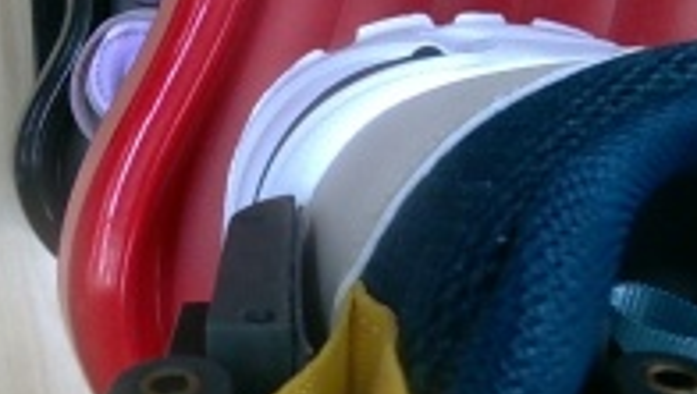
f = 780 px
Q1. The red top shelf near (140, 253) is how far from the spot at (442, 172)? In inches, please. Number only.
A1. 4

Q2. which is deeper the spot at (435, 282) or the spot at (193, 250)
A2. spot at (193, 250)

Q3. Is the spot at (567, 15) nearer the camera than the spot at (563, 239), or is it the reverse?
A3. spot at (563, 239)

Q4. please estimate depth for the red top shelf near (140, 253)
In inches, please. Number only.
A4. 7

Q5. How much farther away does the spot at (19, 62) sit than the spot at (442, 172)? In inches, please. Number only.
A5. 14

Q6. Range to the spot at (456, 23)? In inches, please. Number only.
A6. 6

